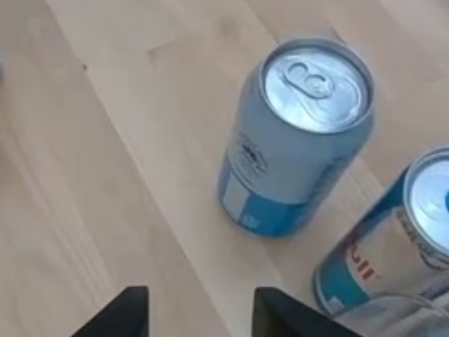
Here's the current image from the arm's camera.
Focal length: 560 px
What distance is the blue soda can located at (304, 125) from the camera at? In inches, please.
9.9 in
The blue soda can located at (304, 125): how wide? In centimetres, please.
6.2 cm
